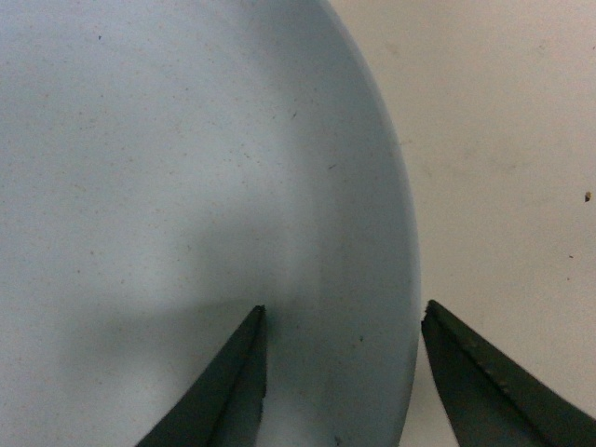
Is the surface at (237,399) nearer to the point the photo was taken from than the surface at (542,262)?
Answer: Yes
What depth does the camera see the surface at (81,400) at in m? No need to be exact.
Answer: Roughly 0.10 m
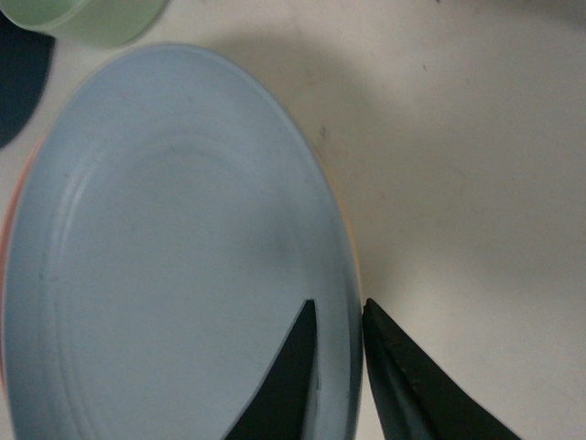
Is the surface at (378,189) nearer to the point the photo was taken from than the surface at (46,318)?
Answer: Yes
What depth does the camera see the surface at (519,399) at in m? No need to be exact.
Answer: Roughly 0.14 m
